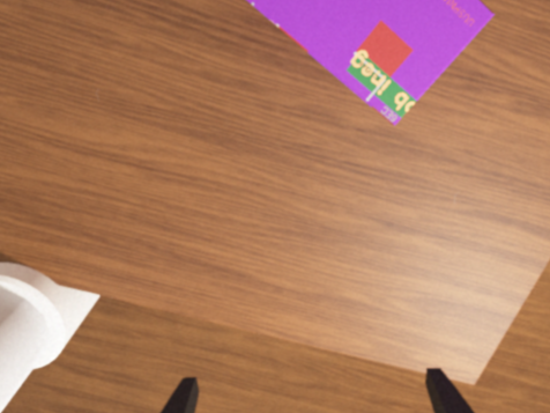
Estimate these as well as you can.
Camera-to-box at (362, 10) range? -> Approximately 19.0 centimeters.
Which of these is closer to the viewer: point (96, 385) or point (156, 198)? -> Point (156, 198).
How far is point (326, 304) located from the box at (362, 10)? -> Approximately 23.0 centimeters.
